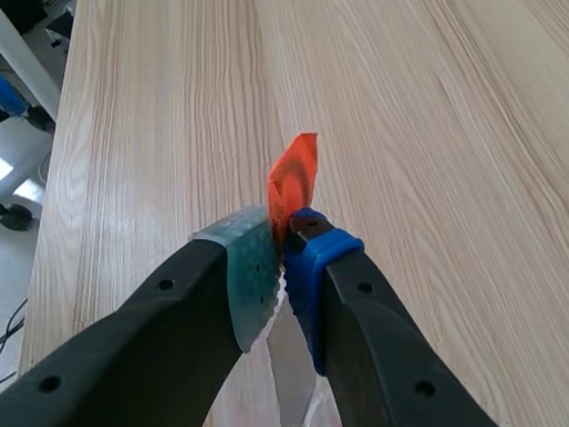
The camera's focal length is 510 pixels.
From the camera's viewpoint, the farther of pixel x=152, y=299 and the orange tag seen at x=293, y=179 is the orange tag seen at x=293, y=179.
Of pixel x=57, y=342 and pixel x=186, y=172, the more distant from the viewpoint is pixel x=186, y=172.
Between pixel x=57, y=342 and pixel x=186, y=172, the distance is 6.1 inches.
Pixel x=366, y=400 is at a depth of 2.9 inches.
In camera coordinates, pixel x=454, y=104 has a depth of 15.6 inches.
